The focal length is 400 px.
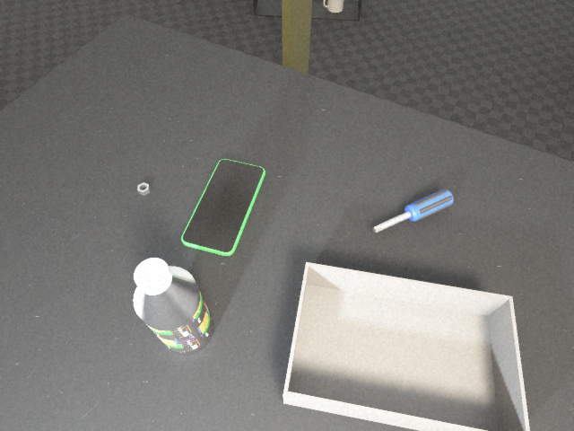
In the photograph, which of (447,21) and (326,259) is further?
(447,21)

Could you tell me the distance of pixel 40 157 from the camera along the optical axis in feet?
2.08

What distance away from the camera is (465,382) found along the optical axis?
453 millimetres

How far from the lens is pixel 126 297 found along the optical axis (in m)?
0.51

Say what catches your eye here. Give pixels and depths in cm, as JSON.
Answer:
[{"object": "bottle", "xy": [172, 306], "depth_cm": 36.9}, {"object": "bin", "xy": [405, 353], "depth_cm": 47.1}, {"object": "phone", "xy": [223, 207], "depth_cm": 57.4}, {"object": "screwdriver", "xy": [421, 208], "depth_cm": 55.5}]

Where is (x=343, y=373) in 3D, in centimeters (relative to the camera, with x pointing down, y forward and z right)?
(18.2, 45.8, 6.5)

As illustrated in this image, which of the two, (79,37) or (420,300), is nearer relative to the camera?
(420,300)

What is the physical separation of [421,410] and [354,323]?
0.12 metres

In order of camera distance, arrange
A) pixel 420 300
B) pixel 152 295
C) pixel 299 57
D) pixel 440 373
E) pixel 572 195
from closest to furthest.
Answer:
pixel 152 295
pixel 440 373
pixel 420 300
pixel 572 195
pixel 299 57

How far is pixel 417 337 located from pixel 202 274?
28.2cm

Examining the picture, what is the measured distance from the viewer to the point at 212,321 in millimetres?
476

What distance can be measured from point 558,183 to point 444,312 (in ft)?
0.99

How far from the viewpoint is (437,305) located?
1.636 ft

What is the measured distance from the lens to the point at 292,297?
51.0 cm

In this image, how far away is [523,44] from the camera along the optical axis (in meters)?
2.17

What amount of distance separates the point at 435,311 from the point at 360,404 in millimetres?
149

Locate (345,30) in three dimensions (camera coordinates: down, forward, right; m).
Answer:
(-1.036, 2.234, 0.329)

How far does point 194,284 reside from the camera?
0.39m
